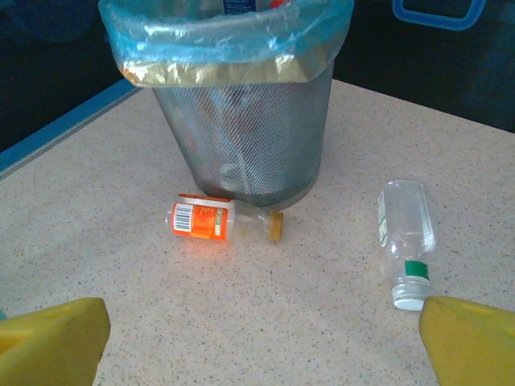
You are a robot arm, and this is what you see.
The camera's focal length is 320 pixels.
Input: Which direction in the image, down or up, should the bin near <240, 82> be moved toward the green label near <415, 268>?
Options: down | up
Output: down
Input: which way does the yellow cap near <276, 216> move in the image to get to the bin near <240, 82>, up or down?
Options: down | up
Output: up
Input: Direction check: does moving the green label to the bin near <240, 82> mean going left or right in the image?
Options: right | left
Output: left
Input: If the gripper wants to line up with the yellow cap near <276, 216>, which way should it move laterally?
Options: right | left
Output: right
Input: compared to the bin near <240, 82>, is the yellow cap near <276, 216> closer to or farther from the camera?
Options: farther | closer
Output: farther
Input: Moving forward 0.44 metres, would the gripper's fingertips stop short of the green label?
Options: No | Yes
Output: No
